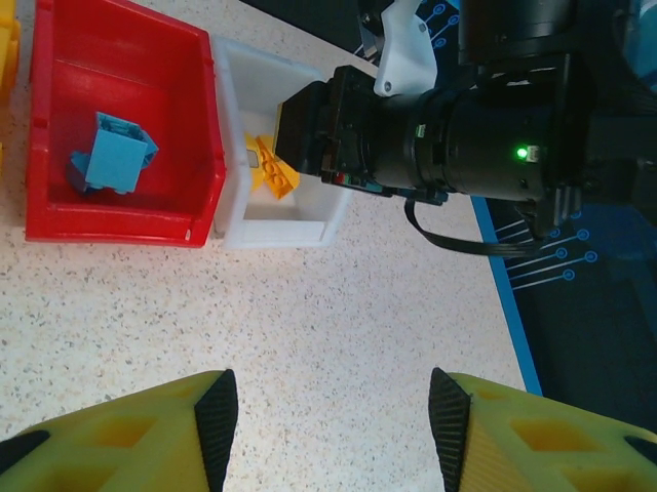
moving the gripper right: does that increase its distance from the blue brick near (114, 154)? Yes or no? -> yes
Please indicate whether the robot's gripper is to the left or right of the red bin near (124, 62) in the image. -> right
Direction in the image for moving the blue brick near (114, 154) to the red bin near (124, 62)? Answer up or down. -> up
